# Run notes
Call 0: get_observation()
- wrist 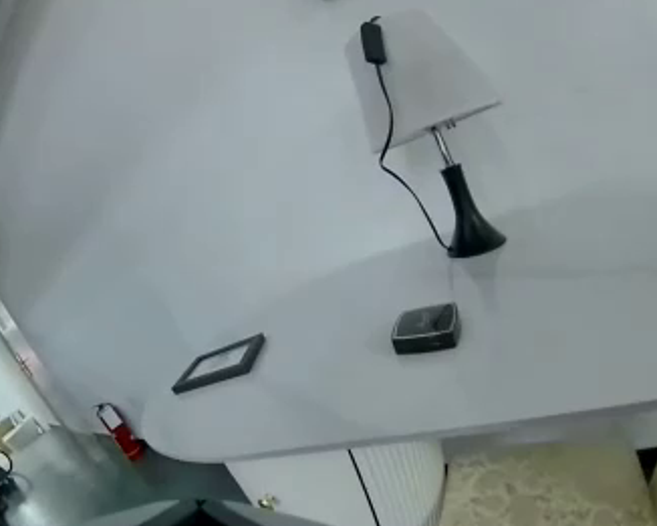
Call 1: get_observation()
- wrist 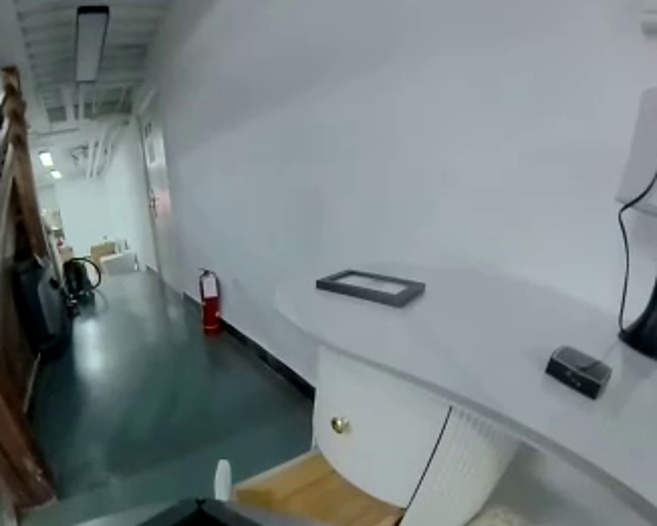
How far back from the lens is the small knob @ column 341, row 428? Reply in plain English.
The camera is 17.0 inches from the small knob @ column 341, row 428.

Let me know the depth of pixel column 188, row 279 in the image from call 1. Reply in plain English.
Somewhere near 104.3 inches.

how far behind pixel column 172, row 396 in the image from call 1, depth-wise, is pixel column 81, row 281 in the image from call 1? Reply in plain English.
About 63.7 inches.

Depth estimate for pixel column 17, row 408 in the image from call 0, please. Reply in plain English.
Close to 86.6 inches.

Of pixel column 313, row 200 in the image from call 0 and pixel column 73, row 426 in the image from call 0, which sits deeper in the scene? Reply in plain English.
Pixel column 73, row 426 in the image from call 0, it's more distant.

